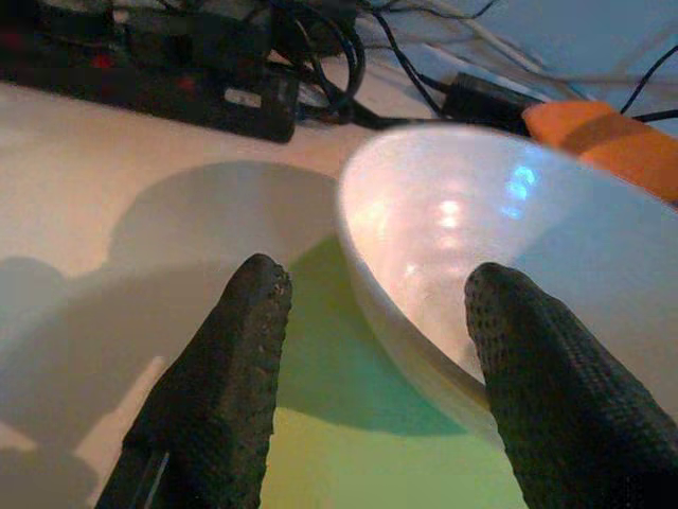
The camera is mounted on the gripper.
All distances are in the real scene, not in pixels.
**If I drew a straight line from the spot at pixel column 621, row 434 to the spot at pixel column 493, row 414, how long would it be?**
About 3 centimetres

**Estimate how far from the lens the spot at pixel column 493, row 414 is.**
About 8 centimetres

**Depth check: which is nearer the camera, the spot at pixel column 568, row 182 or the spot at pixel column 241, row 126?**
The spot at pixel column 568, row 182

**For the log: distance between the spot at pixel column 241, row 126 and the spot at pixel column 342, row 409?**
About 21 centimetres

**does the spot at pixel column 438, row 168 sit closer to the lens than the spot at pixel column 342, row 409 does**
No

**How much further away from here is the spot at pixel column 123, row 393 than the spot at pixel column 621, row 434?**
About 9 centimetres

